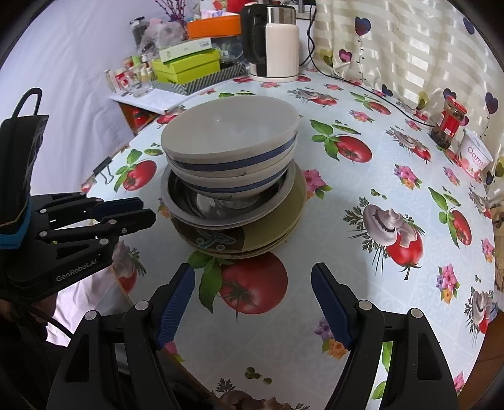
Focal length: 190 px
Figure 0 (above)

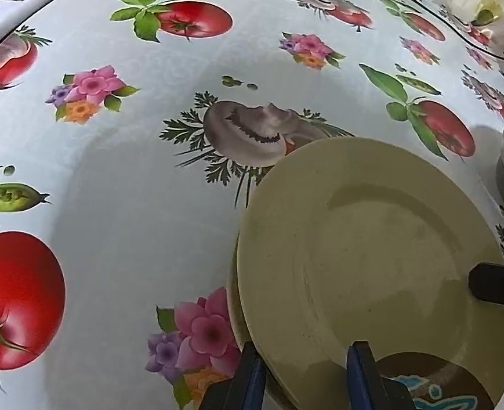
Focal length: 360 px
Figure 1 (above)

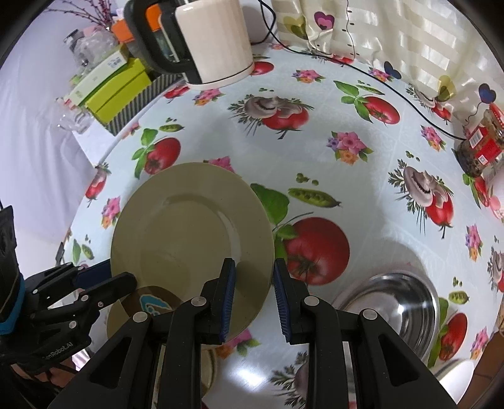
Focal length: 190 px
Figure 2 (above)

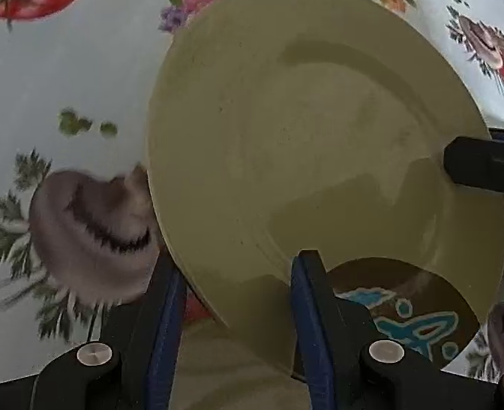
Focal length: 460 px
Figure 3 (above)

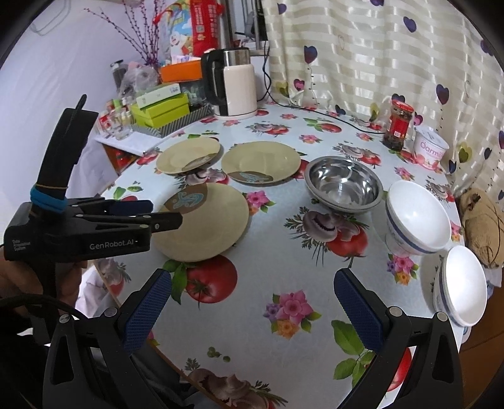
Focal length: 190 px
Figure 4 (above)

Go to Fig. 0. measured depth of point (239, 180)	12.3 cm
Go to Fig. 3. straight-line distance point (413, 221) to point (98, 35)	16.0 cm
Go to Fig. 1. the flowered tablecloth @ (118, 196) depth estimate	17.5 cm
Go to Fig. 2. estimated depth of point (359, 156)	20.1 cm
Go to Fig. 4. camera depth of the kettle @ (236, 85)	47.2 cm
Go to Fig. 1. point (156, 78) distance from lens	22.5 cm
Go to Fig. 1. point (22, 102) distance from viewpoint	19.3 cm
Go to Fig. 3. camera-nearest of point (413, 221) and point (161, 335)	Point (161, 335)
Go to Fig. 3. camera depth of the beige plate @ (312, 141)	15.5 cm
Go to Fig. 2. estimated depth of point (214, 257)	13.5 cm
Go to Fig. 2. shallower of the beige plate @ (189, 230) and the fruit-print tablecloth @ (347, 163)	The beige plate
